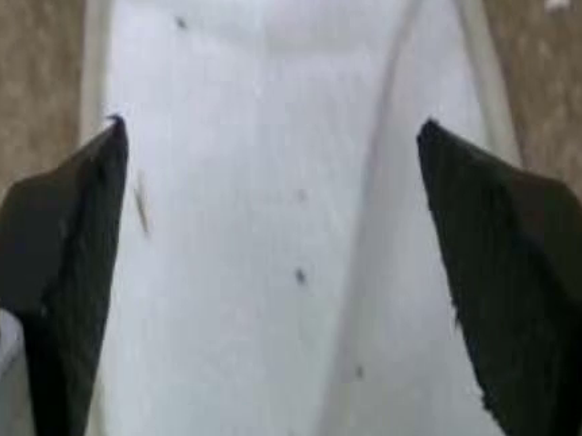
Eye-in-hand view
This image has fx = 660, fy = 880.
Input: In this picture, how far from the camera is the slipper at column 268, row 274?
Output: 17.2 centimetres.
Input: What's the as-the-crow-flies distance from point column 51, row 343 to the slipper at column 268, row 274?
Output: 9.4 centimetres.
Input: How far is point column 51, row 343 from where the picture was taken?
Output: 8.1 centimetres.
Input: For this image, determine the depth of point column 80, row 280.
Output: 9.2 centimetres.
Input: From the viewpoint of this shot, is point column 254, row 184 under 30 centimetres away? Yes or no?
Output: Yes.
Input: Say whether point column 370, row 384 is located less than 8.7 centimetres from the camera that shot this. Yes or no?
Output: No.
